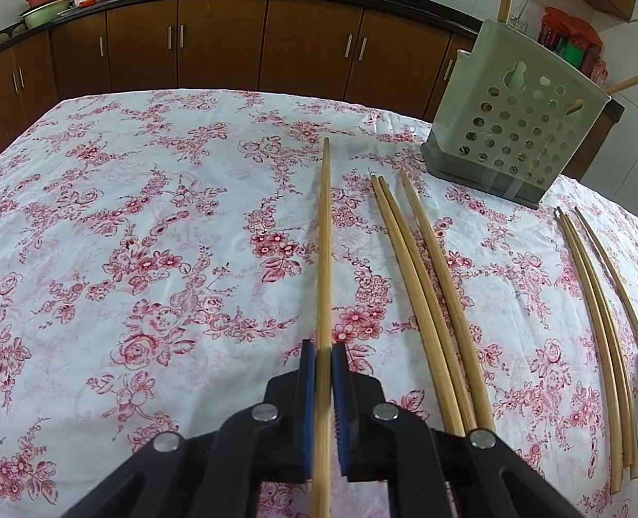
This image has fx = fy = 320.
Prompt: How distant is the perforated chopstick holder seen at column 516, row 130 from the table seen at column 115, row 248, in centimeters? Just the number.
Response: 27.1

Prompt: As seen in the photo, which lies farther from the camera: the table seen at column 115, row 248 or the perforated chopstick holder seen at column 516, row 130?
Response: perforated chopstick holder

Prompt: How far is pixel column 166, row 174 from where the picture was taken, in centimeters? Just the number.
Response: 17.9

Prompt: Depth to pixel column 524, row 220, please. I need it in centimeters. Just the number.
Response: 22.2

Prompt: what is distance of pixel column 478, row 389 to the camera
I need it in centimeters. Just the number.
Response: 11.6

Prompt: Checking: how far is pixel column 128, row 285 from my camera right now, in centimeters? Just the number.
Response: 12.4

